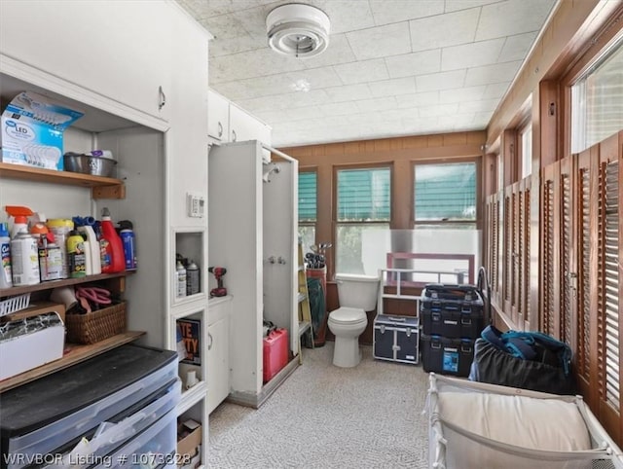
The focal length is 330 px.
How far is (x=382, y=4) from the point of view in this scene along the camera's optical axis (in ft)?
5.26

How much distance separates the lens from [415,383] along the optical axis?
2.92 meters

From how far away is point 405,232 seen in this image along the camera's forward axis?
13.0 ft

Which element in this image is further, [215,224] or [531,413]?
[215,224]

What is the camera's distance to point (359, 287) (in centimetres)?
380

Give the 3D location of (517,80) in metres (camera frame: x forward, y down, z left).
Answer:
(2.39, -1.12, -1.50)

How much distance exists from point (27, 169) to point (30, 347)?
2.05ft

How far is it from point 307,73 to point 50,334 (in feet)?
6.85

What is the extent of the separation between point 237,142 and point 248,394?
195 cm

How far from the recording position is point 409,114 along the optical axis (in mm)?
3135

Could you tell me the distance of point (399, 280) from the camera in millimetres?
3852

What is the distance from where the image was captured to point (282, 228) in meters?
3.18

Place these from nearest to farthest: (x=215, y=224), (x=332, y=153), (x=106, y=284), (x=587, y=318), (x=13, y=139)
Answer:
(x=13, y=139) < (x=587, y=318) < (x=106, y=284) < (x=215, y=224) < (x=332, y=153)

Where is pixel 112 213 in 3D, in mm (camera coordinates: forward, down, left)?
(1670, -106, 1011)

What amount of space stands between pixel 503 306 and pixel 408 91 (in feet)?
6.52

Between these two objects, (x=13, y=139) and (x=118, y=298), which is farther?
(x=118, y=298)

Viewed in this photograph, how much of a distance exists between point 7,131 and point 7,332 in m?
0.69

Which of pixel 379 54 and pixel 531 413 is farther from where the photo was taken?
pixel 379 54

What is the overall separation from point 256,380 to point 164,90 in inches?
81.0

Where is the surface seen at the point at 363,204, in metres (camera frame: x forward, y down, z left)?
(4.14, -0.37, -0.66)

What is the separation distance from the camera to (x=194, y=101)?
179 centimetres

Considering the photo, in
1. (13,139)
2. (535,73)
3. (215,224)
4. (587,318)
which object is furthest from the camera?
(215,224)

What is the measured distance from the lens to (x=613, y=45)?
4.51ft
